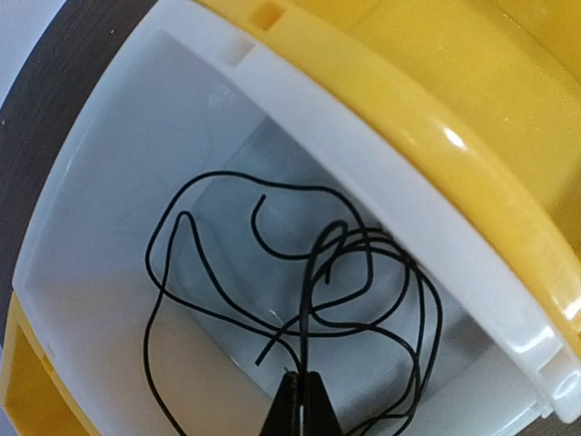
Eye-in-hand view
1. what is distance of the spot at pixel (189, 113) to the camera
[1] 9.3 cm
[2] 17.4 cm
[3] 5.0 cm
1
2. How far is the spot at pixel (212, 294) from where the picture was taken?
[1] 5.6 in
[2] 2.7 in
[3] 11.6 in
1
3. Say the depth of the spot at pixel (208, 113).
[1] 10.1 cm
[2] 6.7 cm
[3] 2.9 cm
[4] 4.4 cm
1
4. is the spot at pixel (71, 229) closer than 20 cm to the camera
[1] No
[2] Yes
2
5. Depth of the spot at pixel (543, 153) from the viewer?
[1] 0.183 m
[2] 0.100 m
2
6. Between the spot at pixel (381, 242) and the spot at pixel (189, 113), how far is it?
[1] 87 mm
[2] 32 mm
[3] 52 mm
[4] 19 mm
1
